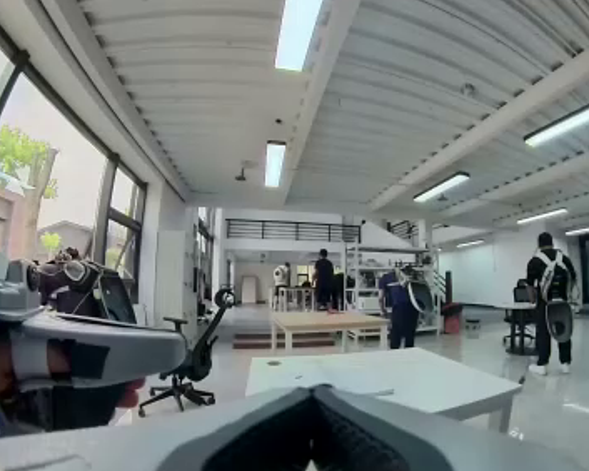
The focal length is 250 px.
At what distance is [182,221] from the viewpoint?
459.8 centimetres

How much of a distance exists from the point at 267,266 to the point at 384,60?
4441mm

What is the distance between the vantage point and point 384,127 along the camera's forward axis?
108.06 inches

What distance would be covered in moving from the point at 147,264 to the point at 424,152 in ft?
13.752

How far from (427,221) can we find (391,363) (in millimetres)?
4684

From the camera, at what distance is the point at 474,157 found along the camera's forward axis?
309.4 cm

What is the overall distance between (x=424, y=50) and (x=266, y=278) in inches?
188.08

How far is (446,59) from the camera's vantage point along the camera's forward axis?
5.483ft

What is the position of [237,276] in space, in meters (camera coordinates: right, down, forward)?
(-1.237, 0.871, 5.367)

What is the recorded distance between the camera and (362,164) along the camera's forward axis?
3707 millimetres

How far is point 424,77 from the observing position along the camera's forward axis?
1921mm

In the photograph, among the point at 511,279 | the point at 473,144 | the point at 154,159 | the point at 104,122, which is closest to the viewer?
the point at 104,122

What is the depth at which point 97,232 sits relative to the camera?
2.476m

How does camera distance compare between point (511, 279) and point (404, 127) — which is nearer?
point (404, 127)

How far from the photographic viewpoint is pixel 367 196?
4.906 metres

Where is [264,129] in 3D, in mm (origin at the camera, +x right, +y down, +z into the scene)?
(-362, -1258, 2923)

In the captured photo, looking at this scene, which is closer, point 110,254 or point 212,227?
point 110,254

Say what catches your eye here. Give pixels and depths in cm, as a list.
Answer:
- table (406, 378): 73.6 cm
